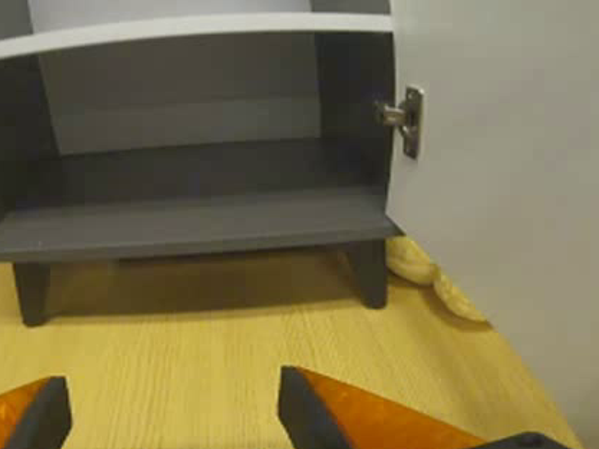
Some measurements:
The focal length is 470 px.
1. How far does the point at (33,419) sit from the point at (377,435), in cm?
8.8
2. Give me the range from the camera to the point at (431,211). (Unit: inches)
12.7
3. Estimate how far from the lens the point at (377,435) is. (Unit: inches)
4.0
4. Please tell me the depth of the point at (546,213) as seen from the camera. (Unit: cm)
20.9
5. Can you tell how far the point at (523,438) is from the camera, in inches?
3.5
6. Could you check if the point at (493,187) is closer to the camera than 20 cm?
No
